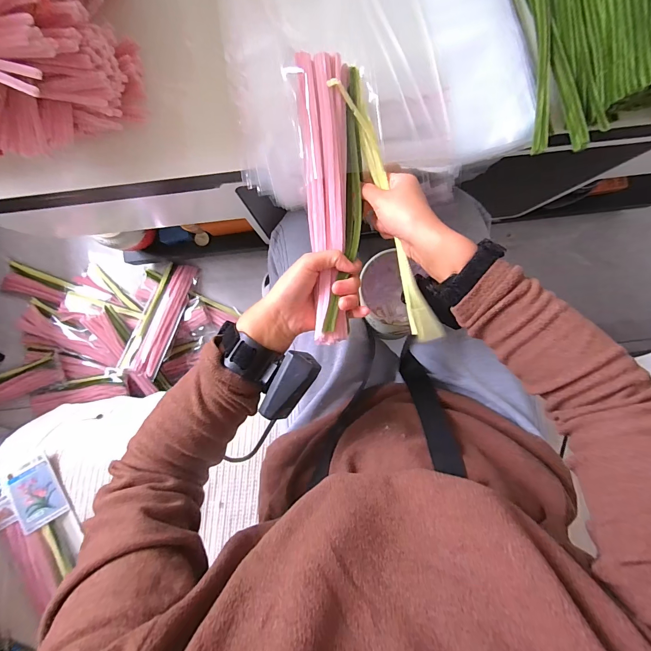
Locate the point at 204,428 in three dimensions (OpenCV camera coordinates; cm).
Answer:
(-11.3, 9.4, 32.0)

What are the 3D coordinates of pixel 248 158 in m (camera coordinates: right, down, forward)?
(-0.087, -0.189, 0.360)

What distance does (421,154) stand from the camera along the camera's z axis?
0.37 meters

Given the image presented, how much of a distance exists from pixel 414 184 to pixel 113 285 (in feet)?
2.87

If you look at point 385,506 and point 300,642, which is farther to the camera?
point 385,506

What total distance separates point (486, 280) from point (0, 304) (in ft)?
4.06

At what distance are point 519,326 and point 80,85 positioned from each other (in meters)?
0.46

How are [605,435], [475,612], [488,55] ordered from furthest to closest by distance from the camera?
[488,55] → [605,435] → [475,612]

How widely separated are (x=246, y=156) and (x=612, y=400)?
16.00 inches

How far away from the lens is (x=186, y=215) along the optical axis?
3.041 ft

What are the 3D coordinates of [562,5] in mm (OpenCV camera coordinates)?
(264, -358, 352)

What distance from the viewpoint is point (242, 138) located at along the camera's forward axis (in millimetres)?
361

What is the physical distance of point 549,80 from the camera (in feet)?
1.18

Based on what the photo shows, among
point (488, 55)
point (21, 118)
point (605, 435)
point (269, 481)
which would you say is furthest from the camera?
point (269, 481)

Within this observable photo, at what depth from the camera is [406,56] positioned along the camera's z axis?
35.6 cm

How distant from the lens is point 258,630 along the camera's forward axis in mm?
213

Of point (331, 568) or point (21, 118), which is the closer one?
point (331, 568)

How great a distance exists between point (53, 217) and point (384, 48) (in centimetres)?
92.3

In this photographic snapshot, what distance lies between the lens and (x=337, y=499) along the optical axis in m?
0.29

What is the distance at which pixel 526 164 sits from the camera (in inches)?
28.81

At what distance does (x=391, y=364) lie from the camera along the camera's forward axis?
21.75 inches

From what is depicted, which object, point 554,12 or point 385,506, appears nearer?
point 385,506

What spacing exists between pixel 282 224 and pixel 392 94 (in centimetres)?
23.8
